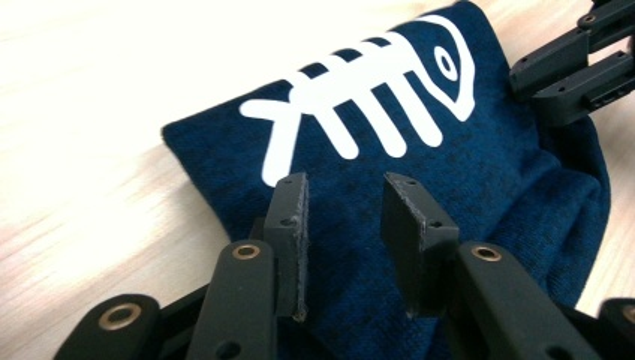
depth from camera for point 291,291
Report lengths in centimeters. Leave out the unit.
7.7
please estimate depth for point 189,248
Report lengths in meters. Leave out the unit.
0.140
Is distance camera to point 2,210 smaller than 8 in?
yes
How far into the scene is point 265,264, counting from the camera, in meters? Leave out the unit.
0.065
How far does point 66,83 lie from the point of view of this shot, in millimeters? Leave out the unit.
154
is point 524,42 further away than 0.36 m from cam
no
